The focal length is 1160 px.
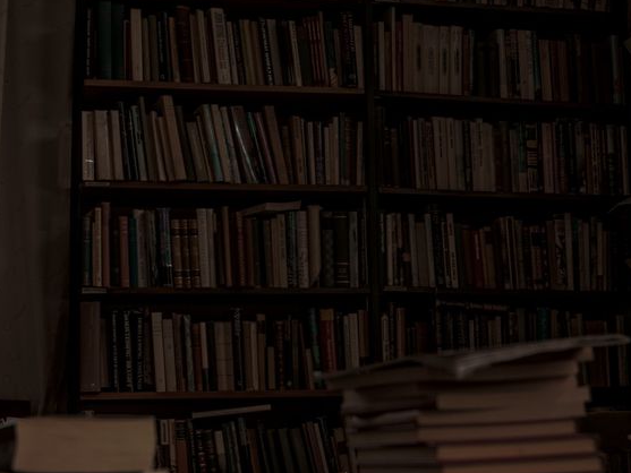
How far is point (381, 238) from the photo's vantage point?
3628 mm

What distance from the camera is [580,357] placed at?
1.12 meters

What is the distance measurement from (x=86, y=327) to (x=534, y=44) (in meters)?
1.72

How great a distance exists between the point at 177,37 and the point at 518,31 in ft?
3.69

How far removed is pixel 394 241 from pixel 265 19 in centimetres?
81

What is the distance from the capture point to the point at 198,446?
3473mm

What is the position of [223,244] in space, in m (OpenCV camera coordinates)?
(-0.28, 0.03, 3.57)

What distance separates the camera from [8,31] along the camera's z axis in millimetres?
3770

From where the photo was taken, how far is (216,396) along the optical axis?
3465 millimetres

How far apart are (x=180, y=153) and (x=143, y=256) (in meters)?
0.34

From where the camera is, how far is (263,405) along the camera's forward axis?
356 centimetres

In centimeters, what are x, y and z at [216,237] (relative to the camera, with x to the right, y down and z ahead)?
(-30, 0, 358)

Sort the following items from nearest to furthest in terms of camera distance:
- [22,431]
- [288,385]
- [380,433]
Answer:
1. [22,431]
2. [380,433]
3. [288,385]

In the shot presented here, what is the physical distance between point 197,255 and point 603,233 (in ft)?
4.41

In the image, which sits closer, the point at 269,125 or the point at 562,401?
the point at 562,401

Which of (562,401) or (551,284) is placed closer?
(562,401)

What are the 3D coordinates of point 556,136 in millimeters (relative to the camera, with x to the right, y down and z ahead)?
(798, -331, 3818)

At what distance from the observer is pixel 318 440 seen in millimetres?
3538

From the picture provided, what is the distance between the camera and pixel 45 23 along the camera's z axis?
383cm

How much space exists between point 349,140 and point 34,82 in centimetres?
105

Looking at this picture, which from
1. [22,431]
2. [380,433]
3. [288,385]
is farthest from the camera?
[288,385]

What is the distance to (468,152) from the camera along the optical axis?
3753 millimetres

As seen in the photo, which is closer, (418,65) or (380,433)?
(380,433)
